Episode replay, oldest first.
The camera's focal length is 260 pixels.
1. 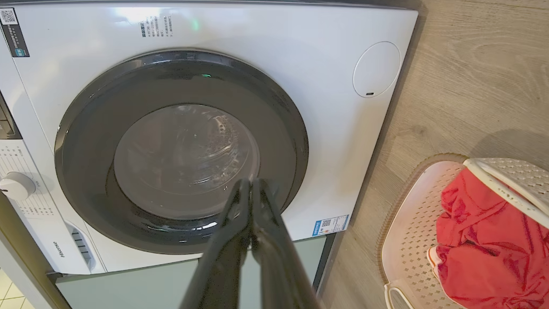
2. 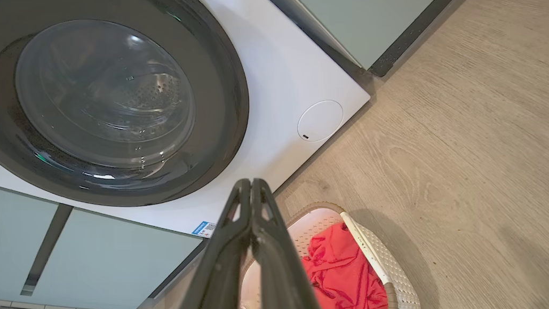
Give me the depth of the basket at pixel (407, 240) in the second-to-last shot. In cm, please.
52.6 centimeters
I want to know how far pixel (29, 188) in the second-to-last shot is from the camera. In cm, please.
47.0 centimeters
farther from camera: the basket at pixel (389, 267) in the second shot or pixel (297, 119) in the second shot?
pixel (297, 119) in the second shot
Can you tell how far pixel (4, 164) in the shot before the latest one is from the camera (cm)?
43.7 centimeters
